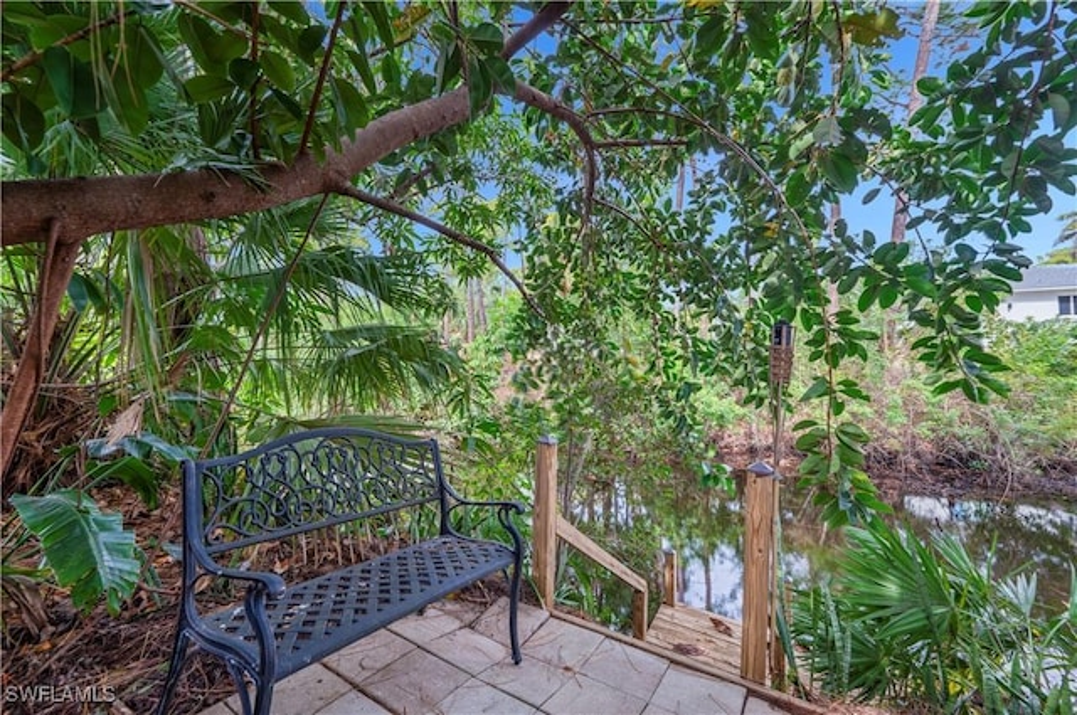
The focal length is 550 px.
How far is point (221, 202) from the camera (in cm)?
151.7
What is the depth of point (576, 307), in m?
3.174
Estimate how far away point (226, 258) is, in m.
2.754
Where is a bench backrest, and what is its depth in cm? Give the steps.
Location: (305, 485)
Edge pixels: (184, 508), (440, 461)
Size in the image = √((440 - 184)² + (508 - 461)²) = 260 px
True size ≈ 113.4 cm
Distance = focal length · true size / size in the image = 550 · 113.4 / 260 = 239.9 cm
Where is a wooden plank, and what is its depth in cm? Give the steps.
Location: (758, 576)
Edge pixels: (754, 680), (759, 476)
Size in the image = √((759 - 754)² + (680 - 476)²) = 204 px
True size ≈ 84.9 cm
Distance = focal length · true size / size in the image = 550 · 84.9 / 204 = 228.9 cm
